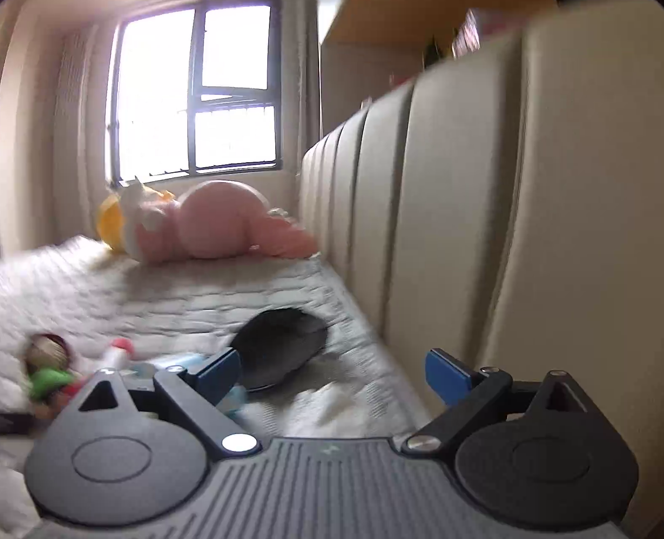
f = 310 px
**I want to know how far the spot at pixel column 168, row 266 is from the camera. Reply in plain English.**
The estimated depth of the spot at pixel column 168, row 266 from the camera is 71.6cm.

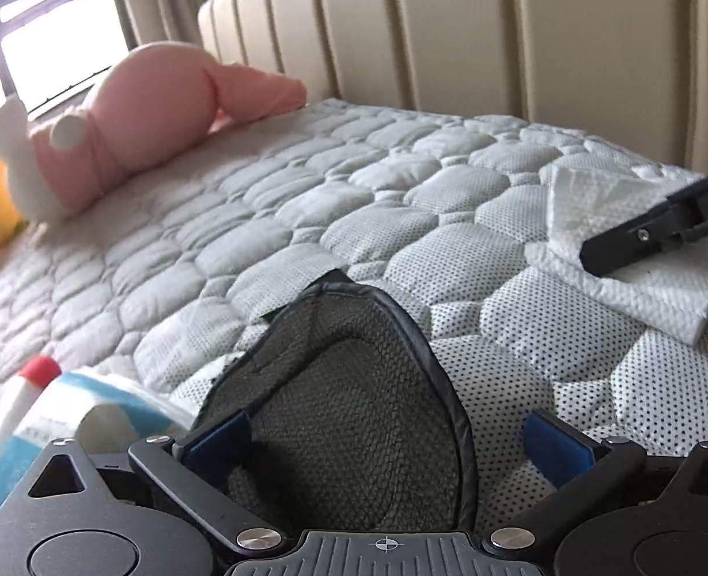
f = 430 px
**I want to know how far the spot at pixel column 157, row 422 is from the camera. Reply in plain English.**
The estimated depth of the spot at pixel column 157, row 422 from the camera is 15.2cm.

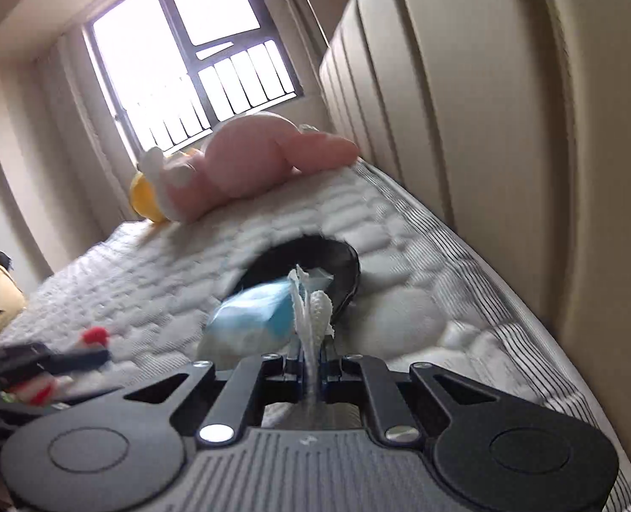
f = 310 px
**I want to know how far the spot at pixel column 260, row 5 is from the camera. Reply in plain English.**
The estimated depth of the spot at pixel column 260, row 5 from the camera is 161.8cm.

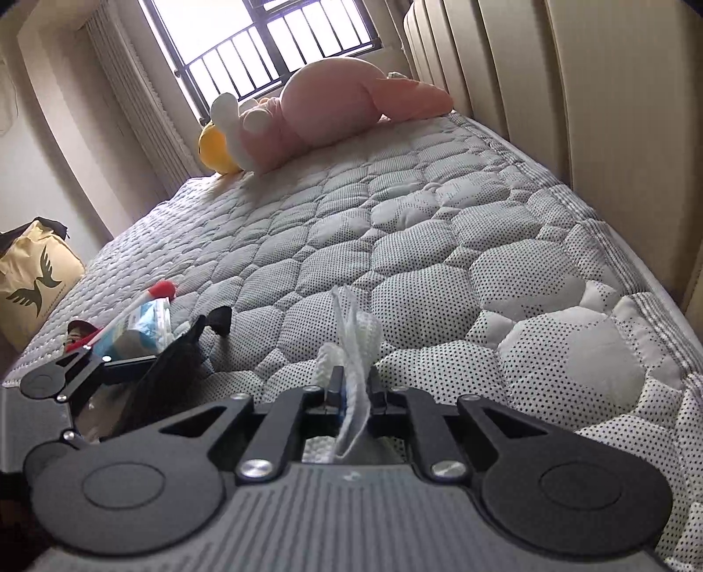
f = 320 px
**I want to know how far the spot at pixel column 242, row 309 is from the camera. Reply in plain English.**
The estimated depth of the spot at pixel column 242, row 309 from the camera is 29.0cm.

